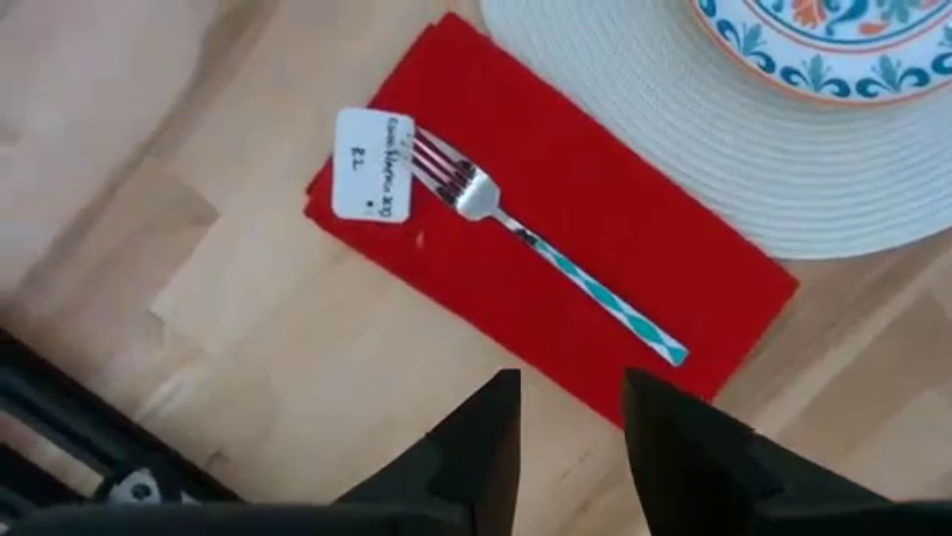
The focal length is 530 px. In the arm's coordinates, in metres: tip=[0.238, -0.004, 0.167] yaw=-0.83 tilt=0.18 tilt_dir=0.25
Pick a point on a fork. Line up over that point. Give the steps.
Fork: pixel (537, 245)
Spot straight below the gripper: (519, 277)
Gap right in the picture: about 0.010 m
Gap up in the picture: about 0.015 m
Picture right, in the arm's axes = (cos(yaw), sin(yaw)) = (cos(-0.83), sin(-0.83)) = (0.675, -0.738)
Picture up, in the arm's axes = (-sin(yaw), cos(yaw)) = (0.738, 0.675)
Move = gap right * picture right + gap up * picture up = 0.010 * (0.675, -0.738) + 0.015 * (0.738, 0.675) = (0.018, 0.003) m
Target = tip + move = (0.238, -0.004) + (0.018, 0.003) = (0.256, -0.001) m
Distance to move = sqrt(0.018^2 + 0.003^2) = 0.018 m
Lined up to begin with (within 0.02 m)? 0.018 < 0.02, so yes
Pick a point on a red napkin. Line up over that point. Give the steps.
Red napkin: pixel (653, 245)
Spot straight below the gripper: (519, 277)
Gap right in the picture: about 0.069 m
Gap up in the picture: about 0.014 m
Picture right, in the arm's axes = (cos(yaw), sin(yaw)) = (cos(-0.83), sin(-0.83)) = (0.675, -0.738)
Picture up, in the arm's axes = (-sin(yaw), cos(yaw)) = (0.738, 0.675)
Move = gap right * picture right + gap up * picture up = 0.069 * (0.675, -0.738) + 0.014 * (0.738, 0.675) = (0.057, -0.041) m
Target = tip + move = (0.238, -0.004) + (0.057, -0.041) = (0.295, -0.045) m
Distance to move = sqrt(0.057^2 + (-0.041)^2) = 0.070 m
Lined up to begin with (within 0.02 m)? 0.070 >= 0.02, so no
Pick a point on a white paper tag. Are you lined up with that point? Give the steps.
White paper tag: pixel (373, 160)
Spot straight below the gripper: (519, 277)
Gap right in the picture: about -0.068 m
Gap up in the picture: about 0.056 m
Picture right, in the arm's axes = (cos(yaw), sin(yaw)) = (cos(-0.83), sin(-0.83)) = (0.675, -0.738)
Picture up, in the arm's axes = (-sin(yaw), cos(yaw)) = (0.738, 0.675)
Move = gap right * picture right + gap up * picture up = -0.068 * (0.675, -0.738) + 0.056 * (0.738, 0.675) = (-0.005, 0.088) m
Target = tip + move = (0.238, -0.004) + (-0.005, 0.088) = (0.233, 0.084) m
Distance to move = sqrt((-0.005)^2 + 0.088^2) = 0.088 m
Lined up (within 0.02 m)? 0.088 >= 0.02, so no
